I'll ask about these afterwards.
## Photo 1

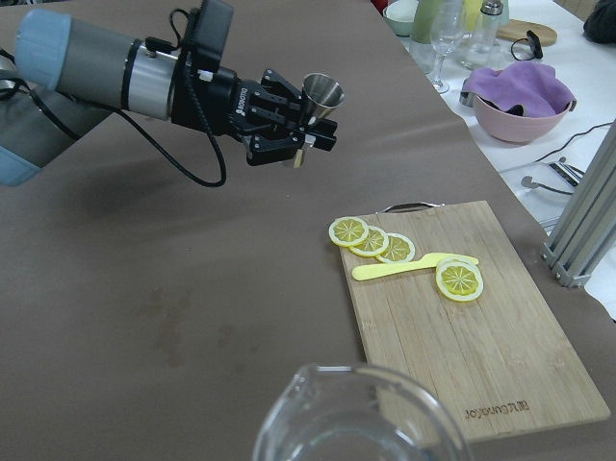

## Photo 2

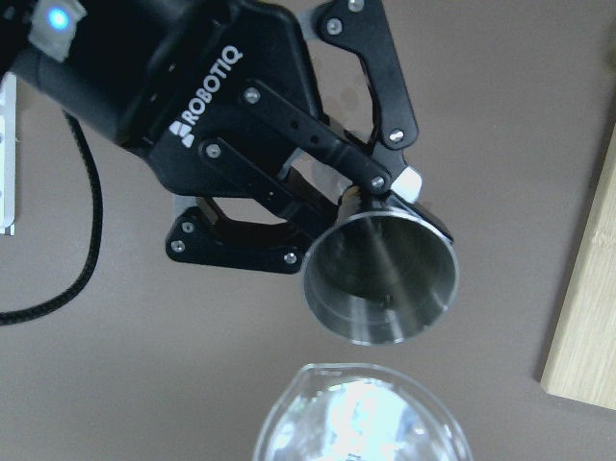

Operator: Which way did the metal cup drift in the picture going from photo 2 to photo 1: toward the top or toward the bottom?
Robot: Toward the top.
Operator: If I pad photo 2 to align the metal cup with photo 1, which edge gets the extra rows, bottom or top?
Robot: Bottom.
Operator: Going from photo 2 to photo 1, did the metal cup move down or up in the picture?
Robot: Up.
